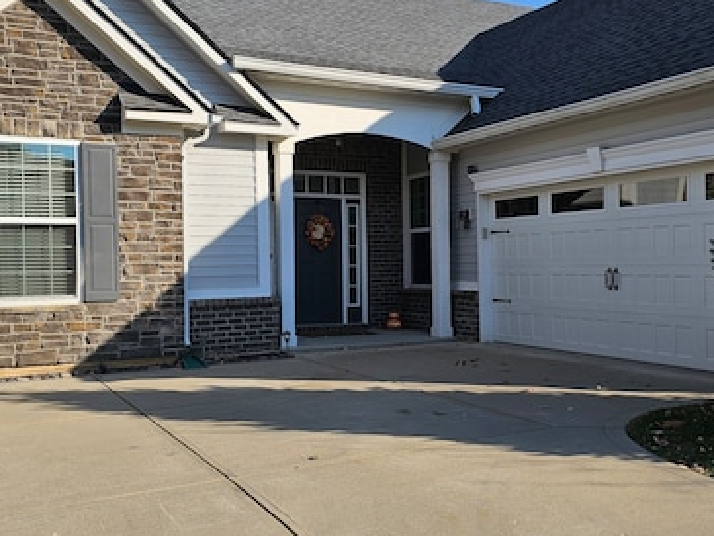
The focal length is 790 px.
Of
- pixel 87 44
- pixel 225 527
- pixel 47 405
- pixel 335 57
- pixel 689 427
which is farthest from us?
pixel 335 57

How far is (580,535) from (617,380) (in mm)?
4919

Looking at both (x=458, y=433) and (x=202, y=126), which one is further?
(x=202, y=126)

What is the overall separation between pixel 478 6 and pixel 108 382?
12086 millimetres

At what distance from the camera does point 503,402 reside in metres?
7.66

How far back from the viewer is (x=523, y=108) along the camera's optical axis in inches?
460

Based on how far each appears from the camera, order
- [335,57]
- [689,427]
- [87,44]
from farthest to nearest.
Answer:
[335,57]
[87,44]
[689,427]

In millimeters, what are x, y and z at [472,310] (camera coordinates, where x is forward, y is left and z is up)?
(12826, -1882, -682)

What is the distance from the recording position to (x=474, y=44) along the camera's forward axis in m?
15.2

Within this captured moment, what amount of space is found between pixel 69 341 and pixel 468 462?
5890mm

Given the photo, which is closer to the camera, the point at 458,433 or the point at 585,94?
the point at 458,433

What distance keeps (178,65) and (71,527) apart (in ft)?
25.0

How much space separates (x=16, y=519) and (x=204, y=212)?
6.60 m

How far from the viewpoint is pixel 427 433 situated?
21.1 feet

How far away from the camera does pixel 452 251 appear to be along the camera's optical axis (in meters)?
13.4

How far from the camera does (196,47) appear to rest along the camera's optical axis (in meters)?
10.7

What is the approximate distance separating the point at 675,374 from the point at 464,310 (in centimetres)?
444

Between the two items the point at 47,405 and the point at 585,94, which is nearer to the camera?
the point at 47,405

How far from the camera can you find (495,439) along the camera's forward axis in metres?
6.20

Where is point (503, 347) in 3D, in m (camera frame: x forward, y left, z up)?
(12.03, -2.24, -1.21)

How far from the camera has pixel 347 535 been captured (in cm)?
421

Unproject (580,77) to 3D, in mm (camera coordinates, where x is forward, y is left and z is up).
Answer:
(11257, -3202, 2735)

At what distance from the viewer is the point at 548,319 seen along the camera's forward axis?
1154 centimetres
